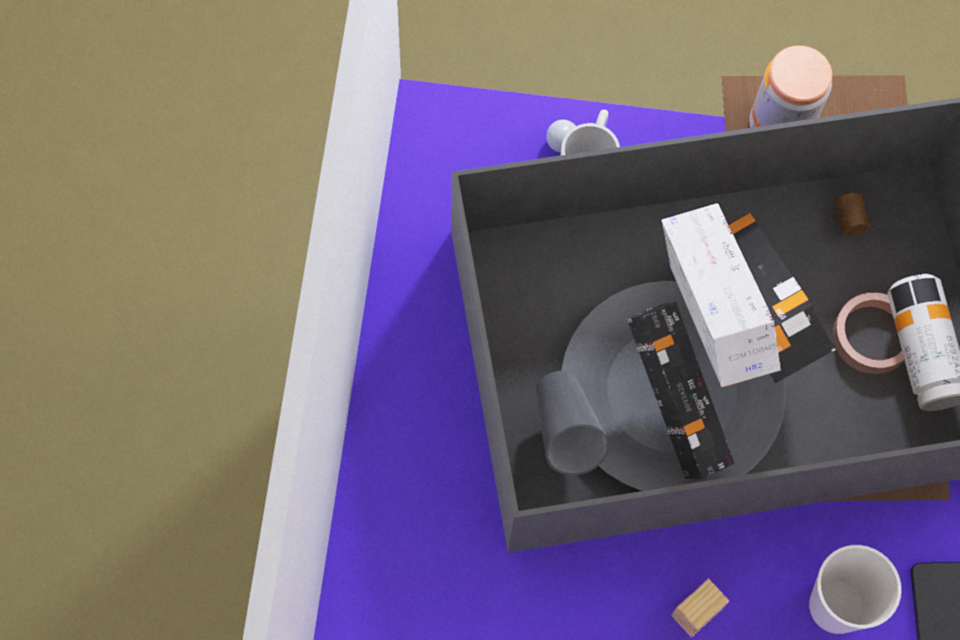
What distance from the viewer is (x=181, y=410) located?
9.432 feet

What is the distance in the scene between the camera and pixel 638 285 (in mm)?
2053

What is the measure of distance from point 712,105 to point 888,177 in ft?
3.235

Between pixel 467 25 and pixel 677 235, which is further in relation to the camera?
pixel 467 25

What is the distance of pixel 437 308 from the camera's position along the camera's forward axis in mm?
2060

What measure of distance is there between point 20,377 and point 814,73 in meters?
1.494

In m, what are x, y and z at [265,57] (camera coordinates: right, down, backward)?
(-0.384, -0.470, -3.103)

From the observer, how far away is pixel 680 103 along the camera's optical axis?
3.088 m

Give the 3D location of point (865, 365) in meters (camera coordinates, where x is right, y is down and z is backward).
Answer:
(0.449, 0.053, -2.020)

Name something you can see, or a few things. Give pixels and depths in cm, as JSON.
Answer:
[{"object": "box", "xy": [721, 295], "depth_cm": 180.3}]

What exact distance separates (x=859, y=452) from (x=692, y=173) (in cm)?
37.8

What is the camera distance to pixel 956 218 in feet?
6.781

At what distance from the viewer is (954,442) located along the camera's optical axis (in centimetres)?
183.9

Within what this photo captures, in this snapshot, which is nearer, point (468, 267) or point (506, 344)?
point (468, 267)

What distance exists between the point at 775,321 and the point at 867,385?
0.243 metres

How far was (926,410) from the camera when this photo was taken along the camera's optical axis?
1.989m

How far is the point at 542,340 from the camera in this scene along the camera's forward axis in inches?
80.55

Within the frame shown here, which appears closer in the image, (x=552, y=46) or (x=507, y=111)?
(x=507, y=111)
